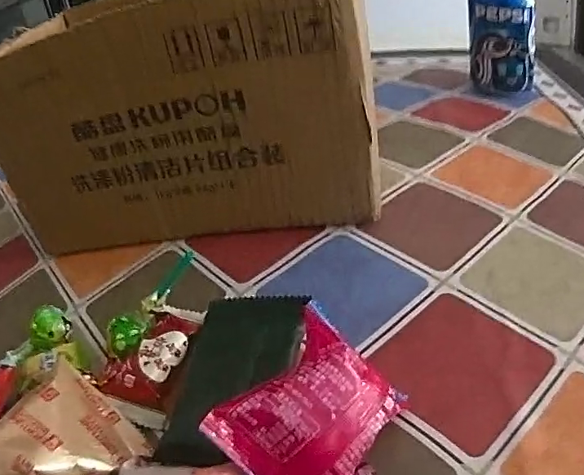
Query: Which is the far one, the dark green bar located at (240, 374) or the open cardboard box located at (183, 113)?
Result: open cardboard box
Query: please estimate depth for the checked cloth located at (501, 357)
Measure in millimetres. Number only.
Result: 200
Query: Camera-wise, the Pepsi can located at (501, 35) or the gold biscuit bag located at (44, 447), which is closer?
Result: gold biscuit bag
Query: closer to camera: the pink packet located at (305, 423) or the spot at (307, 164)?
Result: pink packet located at (305, 423)
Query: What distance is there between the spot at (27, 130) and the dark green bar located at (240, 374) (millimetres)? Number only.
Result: 195
